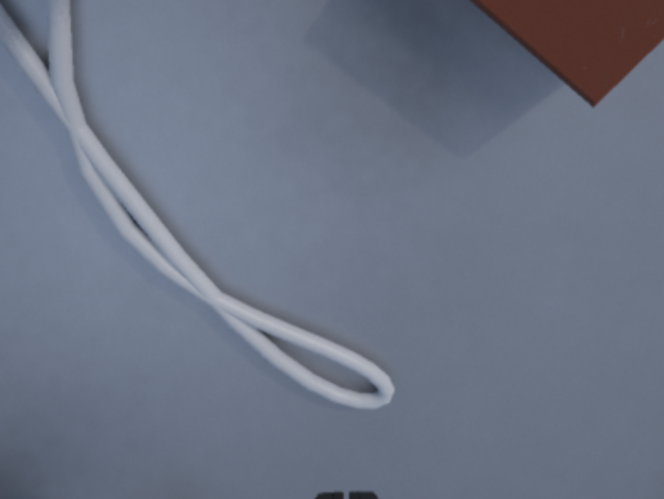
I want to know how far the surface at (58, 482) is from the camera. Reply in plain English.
That's 25.9 cm.
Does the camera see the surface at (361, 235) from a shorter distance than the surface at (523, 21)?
no
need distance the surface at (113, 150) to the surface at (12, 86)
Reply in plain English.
It's about 2.8 cm.
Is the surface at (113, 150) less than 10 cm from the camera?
no
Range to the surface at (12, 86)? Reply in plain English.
It's roughly 17.0 cm from the lens.
